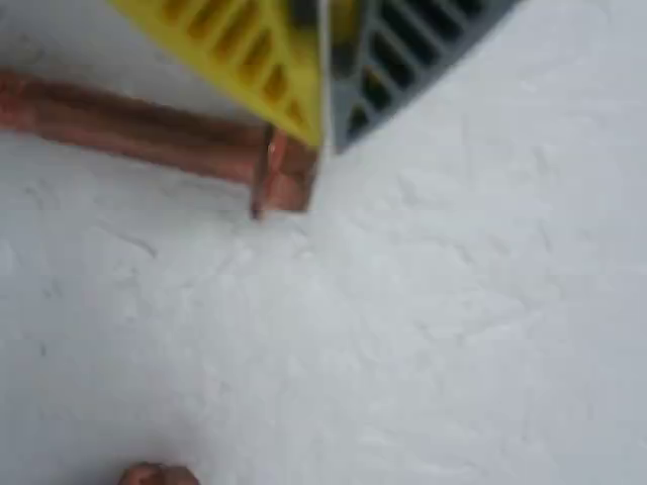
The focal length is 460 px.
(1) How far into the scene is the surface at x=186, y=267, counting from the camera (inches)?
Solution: It's roughly 6.0 in from the lens.
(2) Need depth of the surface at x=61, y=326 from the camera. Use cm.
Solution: 14.9 cm from the camera.
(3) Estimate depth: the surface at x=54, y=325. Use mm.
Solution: Depth: 149 mm.
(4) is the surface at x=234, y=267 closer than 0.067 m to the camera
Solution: no
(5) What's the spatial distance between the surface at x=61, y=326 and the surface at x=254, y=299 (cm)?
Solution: ~6.2 cm
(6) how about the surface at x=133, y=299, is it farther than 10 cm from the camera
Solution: yes
